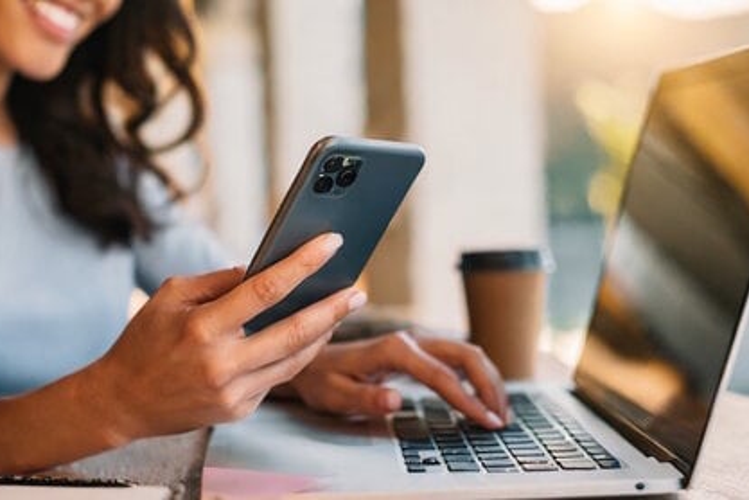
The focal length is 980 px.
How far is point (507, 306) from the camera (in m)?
0.97
